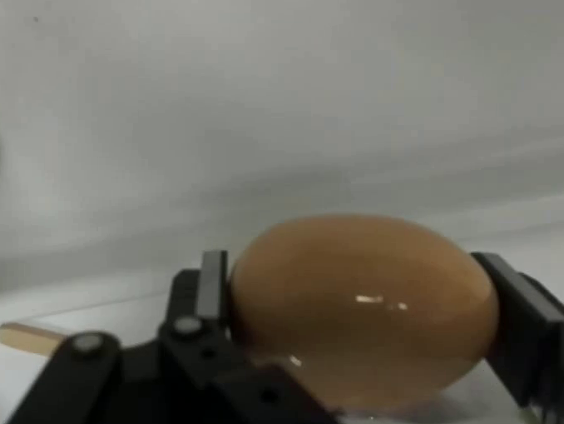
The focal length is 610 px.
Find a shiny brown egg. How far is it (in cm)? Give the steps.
Location: (366, 301)
Opposite edges: (364, 216), (364, 412)
Span in pixels = 412 - 216 = 196 px
Physical span ≈ 4.7 cm
Distance = focal length × physical span / span in pixels = 610 × 4.7 / 196 = 14.6 cm
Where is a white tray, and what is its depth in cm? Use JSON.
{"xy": [481, 76], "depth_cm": 20.9}
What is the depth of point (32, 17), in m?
0.207
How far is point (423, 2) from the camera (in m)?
0.199
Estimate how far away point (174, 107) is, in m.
0.219
